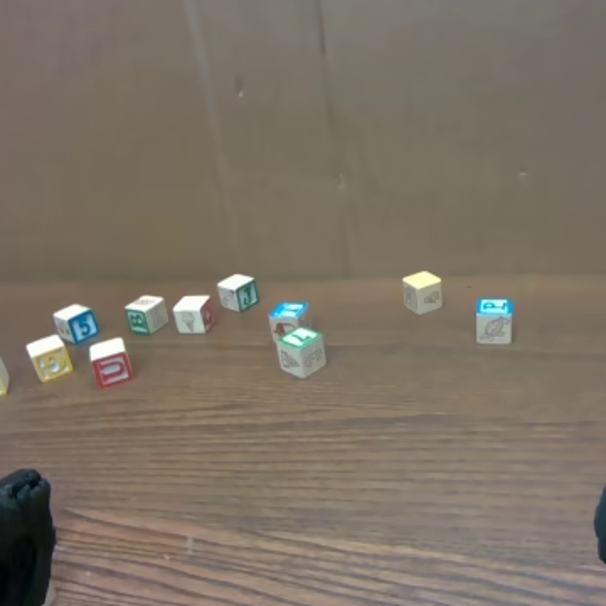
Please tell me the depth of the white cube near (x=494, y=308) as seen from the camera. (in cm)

46.9 cm.

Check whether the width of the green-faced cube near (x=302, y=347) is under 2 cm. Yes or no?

No

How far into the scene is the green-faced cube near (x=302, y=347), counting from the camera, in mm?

458 mm or so.

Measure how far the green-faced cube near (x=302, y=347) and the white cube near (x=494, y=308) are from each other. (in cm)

16.7 cm or so.

